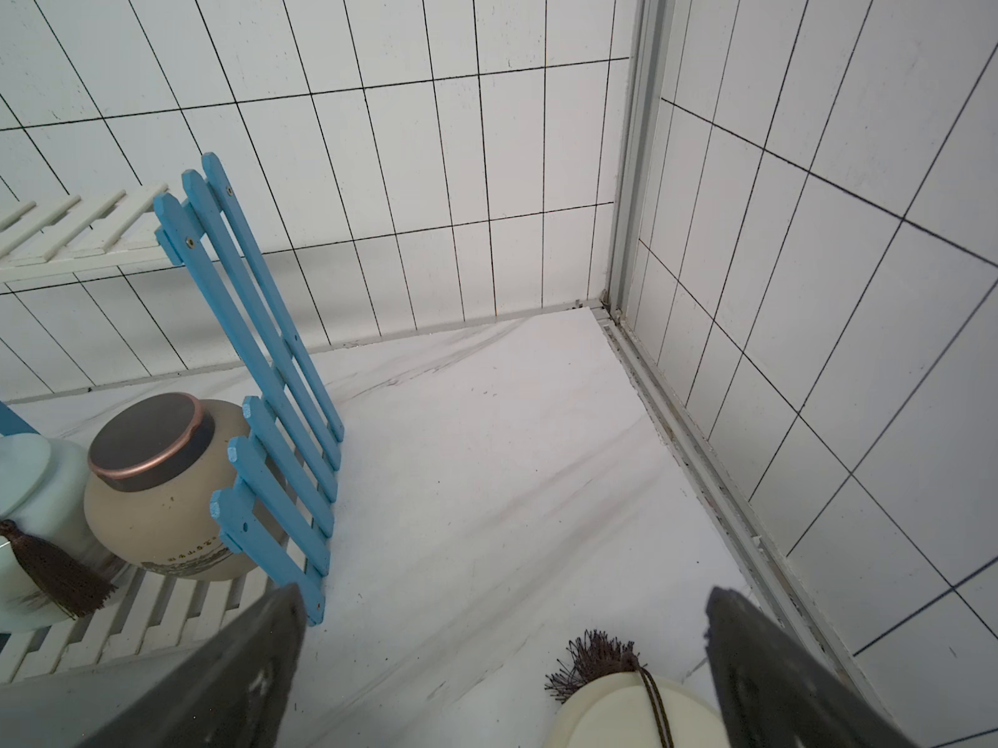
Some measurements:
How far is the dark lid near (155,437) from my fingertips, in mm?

309 mm

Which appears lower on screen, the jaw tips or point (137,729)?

point (137,729)

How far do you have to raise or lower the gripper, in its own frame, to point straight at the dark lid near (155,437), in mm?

down 78 mm

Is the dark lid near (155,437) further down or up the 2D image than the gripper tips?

up

